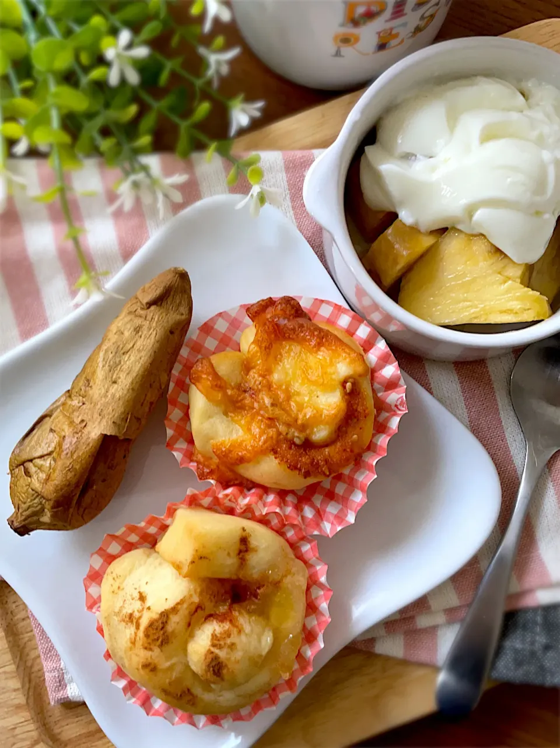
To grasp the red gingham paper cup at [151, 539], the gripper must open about 71 millimeters.
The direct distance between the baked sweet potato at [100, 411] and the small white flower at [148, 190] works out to 72 millimeters.
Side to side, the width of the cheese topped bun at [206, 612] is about 63 millimeters.
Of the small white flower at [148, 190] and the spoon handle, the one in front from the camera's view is the small white flower.
